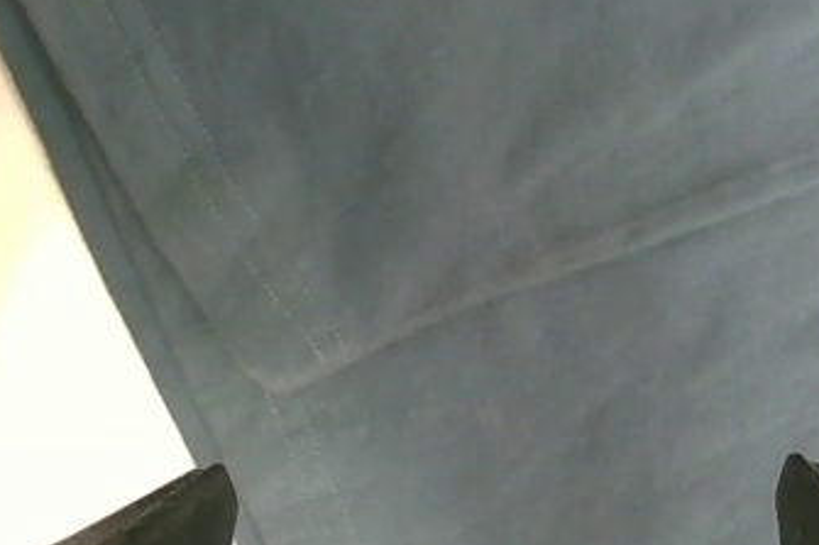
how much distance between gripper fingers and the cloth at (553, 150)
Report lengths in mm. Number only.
99
